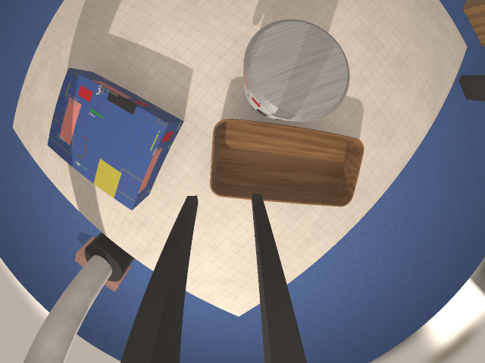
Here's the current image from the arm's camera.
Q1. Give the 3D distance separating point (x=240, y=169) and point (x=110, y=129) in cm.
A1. 16.0

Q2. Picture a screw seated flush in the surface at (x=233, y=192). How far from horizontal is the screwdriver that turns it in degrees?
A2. 0

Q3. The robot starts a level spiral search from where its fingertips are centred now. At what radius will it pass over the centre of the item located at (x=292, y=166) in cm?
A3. 6.1

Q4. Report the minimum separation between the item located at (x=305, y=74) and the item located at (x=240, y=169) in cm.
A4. 0.5

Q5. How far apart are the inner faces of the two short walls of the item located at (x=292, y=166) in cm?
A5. 16.2

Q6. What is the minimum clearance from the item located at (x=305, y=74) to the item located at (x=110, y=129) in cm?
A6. 7.8

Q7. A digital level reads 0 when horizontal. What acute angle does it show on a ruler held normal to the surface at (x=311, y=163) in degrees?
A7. 90

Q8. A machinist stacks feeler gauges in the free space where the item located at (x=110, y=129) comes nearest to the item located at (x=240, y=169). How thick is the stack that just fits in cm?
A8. 4.3

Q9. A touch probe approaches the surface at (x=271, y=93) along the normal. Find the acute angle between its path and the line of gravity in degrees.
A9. 0

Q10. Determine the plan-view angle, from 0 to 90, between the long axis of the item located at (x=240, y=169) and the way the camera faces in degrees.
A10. 85

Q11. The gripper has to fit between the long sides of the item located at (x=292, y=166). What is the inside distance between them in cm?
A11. 7.8

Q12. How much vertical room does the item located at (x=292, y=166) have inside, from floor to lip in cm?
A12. 3.9

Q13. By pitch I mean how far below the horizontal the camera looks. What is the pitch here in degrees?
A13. 71

